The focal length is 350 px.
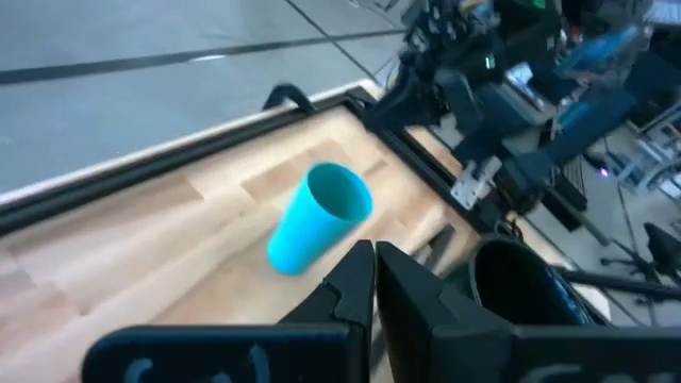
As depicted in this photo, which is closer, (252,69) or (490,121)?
(490,121)

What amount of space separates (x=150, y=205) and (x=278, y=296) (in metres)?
0.174

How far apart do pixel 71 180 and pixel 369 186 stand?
1.338 feet

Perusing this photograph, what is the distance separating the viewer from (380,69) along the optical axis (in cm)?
323.8

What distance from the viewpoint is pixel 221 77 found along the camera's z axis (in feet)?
6.586

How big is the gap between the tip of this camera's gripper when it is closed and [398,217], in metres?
0.484

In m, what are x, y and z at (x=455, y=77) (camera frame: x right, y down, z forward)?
(0.094, -0.099, 0.287)

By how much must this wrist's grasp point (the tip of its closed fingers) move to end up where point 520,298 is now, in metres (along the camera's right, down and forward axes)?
(0.125, 0.059, 0.151)

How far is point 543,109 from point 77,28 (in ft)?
6.842

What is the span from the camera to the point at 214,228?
15.81 inches

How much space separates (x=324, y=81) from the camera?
2572 millimetres

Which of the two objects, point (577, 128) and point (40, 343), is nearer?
point (40, 343)

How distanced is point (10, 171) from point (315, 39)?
2374mm

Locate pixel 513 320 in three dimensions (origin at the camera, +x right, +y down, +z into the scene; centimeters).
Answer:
(13.2, 9.7, 26.5)

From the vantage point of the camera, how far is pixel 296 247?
1.234ft

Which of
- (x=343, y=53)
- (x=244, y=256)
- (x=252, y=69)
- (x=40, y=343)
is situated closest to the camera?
(x=40, y=343)

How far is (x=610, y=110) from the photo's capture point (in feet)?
1.683

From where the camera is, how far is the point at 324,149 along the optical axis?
1.962 feet

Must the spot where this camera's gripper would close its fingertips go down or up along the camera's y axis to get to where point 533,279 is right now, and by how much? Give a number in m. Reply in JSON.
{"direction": "down", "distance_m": 0.043}

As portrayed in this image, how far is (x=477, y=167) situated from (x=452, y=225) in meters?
0.227

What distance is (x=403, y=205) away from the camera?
2.009ft

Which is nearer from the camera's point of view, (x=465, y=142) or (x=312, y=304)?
(x=312, y=304)

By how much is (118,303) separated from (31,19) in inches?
77.52

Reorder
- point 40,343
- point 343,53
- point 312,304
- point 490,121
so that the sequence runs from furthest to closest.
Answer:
1. point 343,53
2. point 490,121
3. point 40,343
4. point 312,304

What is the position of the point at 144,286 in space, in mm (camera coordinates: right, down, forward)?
(-190, 87, 327)

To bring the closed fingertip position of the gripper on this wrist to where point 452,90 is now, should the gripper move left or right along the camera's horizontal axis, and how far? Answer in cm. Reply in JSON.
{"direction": "right", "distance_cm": 8.3}

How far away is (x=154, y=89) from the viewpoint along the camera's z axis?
1686 mm
